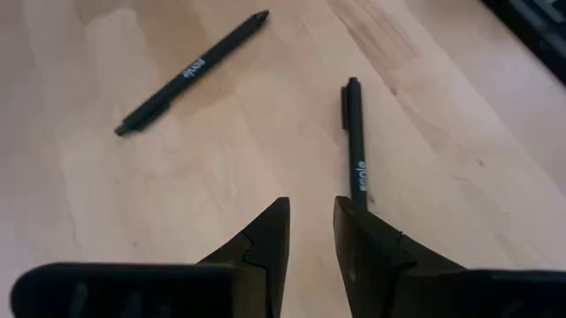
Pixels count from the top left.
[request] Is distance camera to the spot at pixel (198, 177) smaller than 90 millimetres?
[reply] no
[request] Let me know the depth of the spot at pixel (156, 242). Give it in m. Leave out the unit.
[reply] 0.185
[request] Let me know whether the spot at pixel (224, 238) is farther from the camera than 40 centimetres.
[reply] no
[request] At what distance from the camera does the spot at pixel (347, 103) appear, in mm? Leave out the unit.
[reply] 192
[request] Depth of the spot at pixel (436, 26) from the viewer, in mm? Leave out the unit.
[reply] 203
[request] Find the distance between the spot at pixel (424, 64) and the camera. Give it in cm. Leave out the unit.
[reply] 19.6
